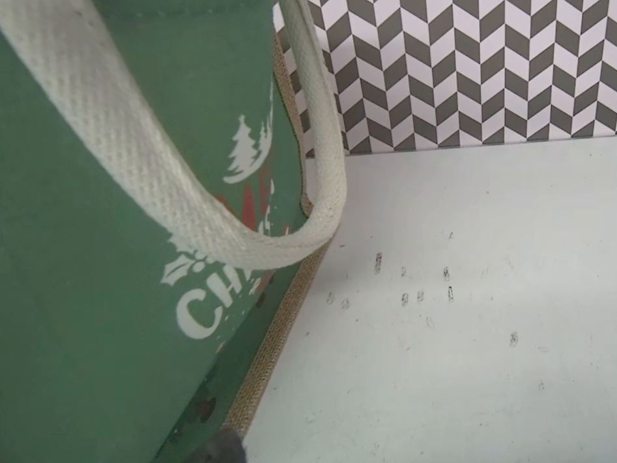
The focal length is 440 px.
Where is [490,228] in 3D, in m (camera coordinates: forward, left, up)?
(0.334, -0.148, 0.002)

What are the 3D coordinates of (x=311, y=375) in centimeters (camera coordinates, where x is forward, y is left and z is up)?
(26.6, -0.5, -7.6)

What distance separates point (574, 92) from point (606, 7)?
81 mm

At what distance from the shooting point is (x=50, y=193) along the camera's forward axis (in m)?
0.134

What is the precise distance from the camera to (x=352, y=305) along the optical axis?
30.1 centimetres

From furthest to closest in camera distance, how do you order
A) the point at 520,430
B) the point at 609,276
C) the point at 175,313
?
1. the point at 609,276
2. the point at 520,430
3. the point at 175,313

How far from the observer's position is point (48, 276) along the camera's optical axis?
139 millimetres

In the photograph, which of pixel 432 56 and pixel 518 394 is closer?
pixel 518 394

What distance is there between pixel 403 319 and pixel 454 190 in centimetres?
15.6

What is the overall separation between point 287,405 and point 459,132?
0.314m

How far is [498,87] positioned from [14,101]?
1.317 feet

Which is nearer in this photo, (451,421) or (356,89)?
(451,421)

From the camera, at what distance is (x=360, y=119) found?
0.459 meters

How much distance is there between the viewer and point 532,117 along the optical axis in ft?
1.366

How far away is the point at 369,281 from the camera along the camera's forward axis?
0.315 m

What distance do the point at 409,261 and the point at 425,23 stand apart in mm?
219

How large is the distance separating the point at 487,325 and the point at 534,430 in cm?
6.7

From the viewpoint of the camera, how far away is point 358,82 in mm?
437

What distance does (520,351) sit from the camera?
24.3 centimetres

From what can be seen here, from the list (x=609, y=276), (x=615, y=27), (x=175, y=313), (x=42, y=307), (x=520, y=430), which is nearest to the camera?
(x=42, y=307)

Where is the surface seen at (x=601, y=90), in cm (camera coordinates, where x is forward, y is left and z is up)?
(38.4, -29.8, 13.4)

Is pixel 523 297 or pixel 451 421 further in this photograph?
pixel 523 297

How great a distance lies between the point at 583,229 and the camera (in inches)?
12.16
